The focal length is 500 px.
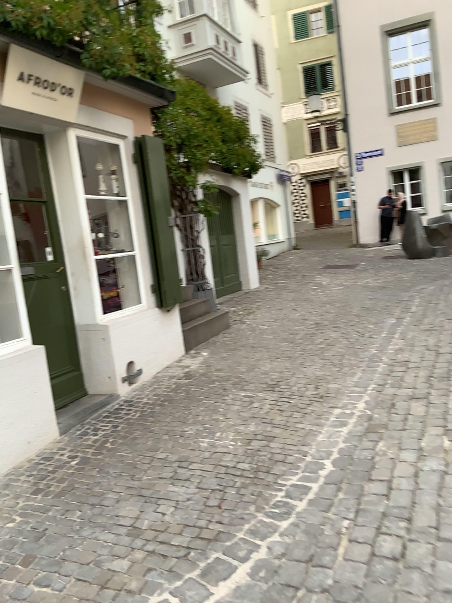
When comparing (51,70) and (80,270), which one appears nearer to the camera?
(51,70)

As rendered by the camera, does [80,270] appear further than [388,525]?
Yes

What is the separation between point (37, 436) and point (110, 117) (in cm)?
277

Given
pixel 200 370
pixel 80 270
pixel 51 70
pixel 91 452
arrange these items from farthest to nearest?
pixel 200 370, pixel 80 270, pixel 51 70, pixel 91 452

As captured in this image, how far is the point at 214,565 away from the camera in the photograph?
212 centimetres

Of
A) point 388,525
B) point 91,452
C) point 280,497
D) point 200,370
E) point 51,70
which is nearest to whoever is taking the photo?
point 388,525

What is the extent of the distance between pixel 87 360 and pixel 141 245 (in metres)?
1.25

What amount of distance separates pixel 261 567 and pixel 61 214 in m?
3.22

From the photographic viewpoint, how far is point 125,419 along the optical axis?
386 centimetres

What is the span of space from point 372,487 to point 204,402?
1.76 metres

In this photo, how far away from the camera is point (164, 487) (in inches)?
110

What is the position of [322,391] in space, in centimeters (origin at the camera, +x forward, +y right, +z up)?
(411, 78, -75)

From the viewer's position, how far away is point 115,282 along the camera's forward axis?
4797 mm

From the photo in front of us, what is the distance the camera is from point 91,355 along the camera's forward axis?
436 cm

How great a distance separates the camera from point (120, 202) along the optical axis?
4.79 m

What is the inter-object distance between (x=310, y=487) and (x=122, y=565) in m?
1.03

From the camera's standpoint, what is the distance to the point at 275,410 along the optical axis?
3801 mm

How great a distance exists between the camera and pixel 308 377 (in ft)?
14.7

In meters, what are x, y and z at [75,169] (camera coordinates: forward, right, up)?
(4.28, -1.29, 1.11)

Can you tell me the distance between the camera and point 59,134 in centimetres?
412

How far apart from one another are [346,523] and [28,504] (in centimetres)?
172

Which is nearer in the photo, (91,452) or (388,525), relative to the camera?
(388,525)

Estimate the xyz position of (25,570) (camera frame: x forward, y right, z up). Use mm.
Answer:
(2225, -890, -1196)
